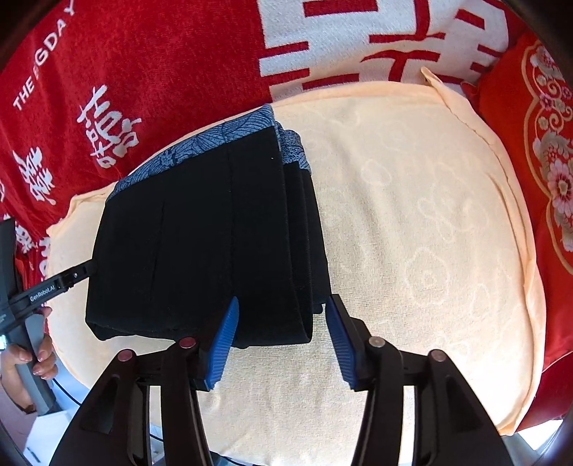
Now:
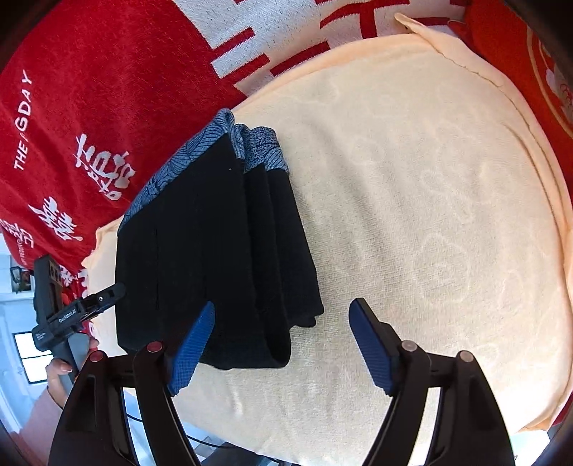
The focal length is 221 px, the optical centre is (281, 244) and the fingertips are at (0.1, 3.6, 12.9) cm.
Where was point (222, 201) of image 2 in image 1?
[260, 185]
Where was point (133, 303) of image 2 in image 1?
[114, 282]
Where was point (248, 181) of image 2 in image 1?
[286, 173]
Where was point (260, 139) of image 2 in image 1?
[292, 141]
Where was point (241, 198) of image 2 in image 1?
[281, 186]
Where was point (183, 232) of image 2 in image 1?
[204, 208]
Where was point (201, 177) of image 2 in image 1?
[236, 159]
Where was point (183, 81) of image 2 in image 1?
[226, 67]
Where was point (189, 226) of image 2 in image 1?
[214, 202]
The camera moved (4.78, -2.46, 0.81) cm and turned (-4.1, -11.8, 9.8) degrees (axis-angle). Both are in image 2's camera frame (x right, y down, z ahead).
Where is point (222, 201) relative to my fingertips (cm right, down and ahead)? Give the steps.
Same point in image 1: (260, 185)
Lens distortion: small
Corrected for the turn = (260, 185) rotated by (4.1, 11.8, -9.8) degrees = (294, 169)
Disparity in x = 294 - 222 = 72 px
Pixels from centre = 294 - 281 = 13 px
Depth = (focal length * move right - pixels from centre * move ahead) / disparity = (221 * 4.78 - 13 * 0.81) / 72 = (1056.38 - 10.53) / 72 = 1045.85 / 72 = 14.5 cm
Right of the camera: about -4.1 cm
Down from the camera: about -2.9 cm
Offset = (right, down, depth) - fingertips = (-4.1, -2.9, 14.5) - (0.1, 3.6, 12.9) = (-4.2, -6.5, 1.6) cm
Is that point where the fingertips would close? no
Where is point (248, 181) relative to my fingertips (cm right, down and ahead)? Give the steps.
Same point in image 1: (286, 173)
Lens distortion: small
Corrected for the turn = (286, 173) rotated by (4.1, 11.8, -9.8) degrees = (319, 150)
Disparity in x = 319 - 248 = 71 px
Pixels from centre = 319 - 281 = 38 px
Depth = (focal length * move right - pixels from centre * move ahead) / disparity = (221 * 4.78 - 38 * 0.81) / 71 = (1056.38 - 30.78) / 71 = 1025.6 / 71 = 14.4 cm
Right of the camera: about -2.3 cm
Down from the camera: about -4.3 cm
Offset = (right, down, depth) - fingertips = (-2.3, -4.3, 14.4) - (0.1, 3.6, 12.9) = (-2.4, -7.9, 1.5) cm
Is that point where the fingertips would close? no
